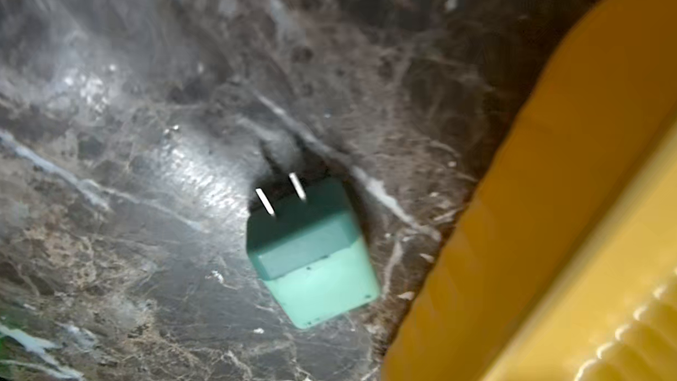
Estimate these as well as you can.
Is the teal-green plug's width under 3 cm? Return a boolean.
Answer: false
Find the distance between the yellow tray and the camera. Use cm. Round it. Just the number.
Answer: 21
What distance is there between the yellow tray located at (634, 304) and the teal-green plug located at (307, 249)? Use cm. Round it. Just the number.
Answer: 20
